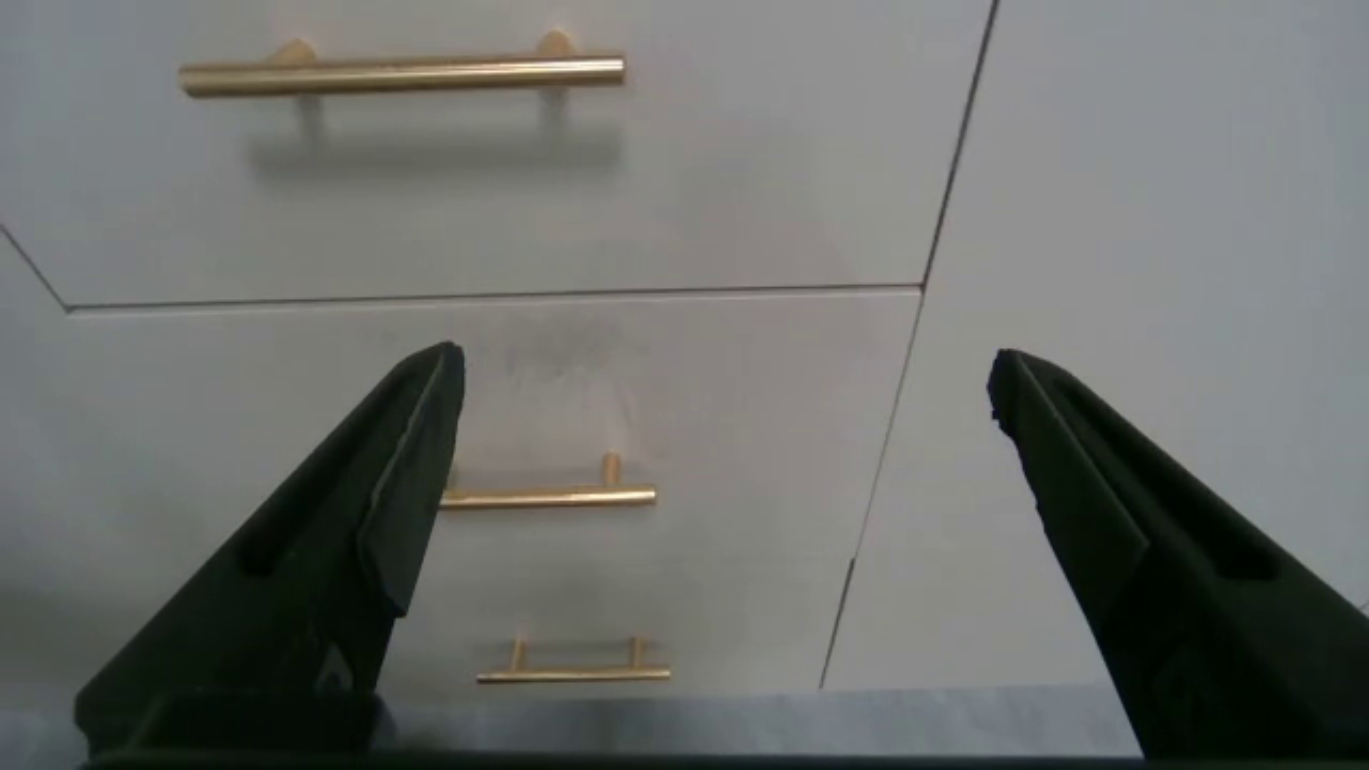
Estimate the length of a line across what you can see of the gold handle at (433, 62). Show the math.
True size ≈ 14.0 cm
Edge pixels: (180, 71), (623, 57)
Size in pixels = √((623 − 180)² + (71 − 57)²) = 443 px
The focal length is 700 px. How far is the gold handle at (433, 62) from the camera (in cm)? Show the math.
Distance from the camera = focal length × true size ÷ size in pixels = 700 × 14.0 ÷ 443 = 22.1 cm
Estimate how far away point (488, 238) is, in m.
0.290
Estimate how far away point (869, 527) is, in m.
0.463
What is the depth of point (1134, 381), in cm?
37.4
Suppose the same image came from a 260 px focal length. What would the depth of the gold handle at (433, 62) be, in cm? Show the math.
Distance from the camera = focal length × true size ÷ size in pixels = 260 × 14.0 ÷ 443 = 8.2 cm
